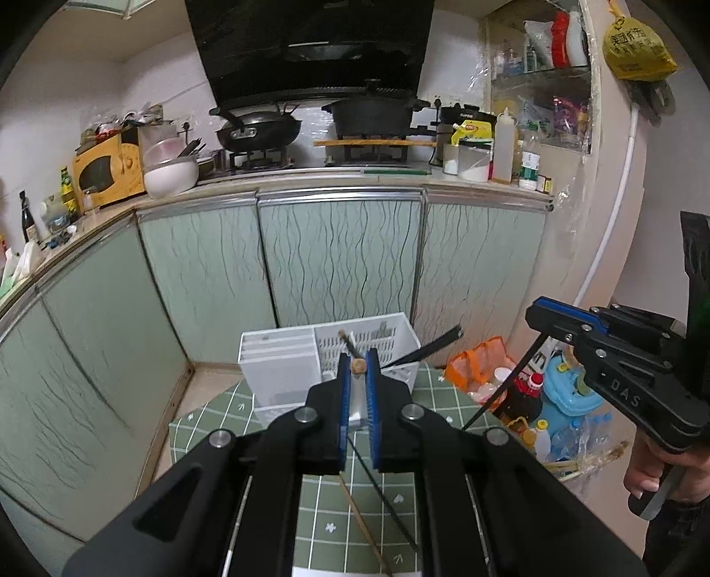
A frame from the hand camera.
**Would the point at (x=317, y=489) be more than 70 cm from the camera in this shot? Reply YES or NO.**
NO.

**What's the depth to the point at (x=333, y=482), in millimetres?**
The camera is 350 mm from the point at (x=333, y=482).

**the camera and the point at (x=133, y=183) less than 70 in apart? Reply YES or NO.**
YES.

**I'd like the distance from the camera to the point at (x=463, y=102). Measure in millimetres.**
About 970 mm from the camera.

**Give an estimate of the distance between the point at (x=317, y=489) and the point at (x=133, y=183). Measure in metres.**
Somewhere around 1.183 m.

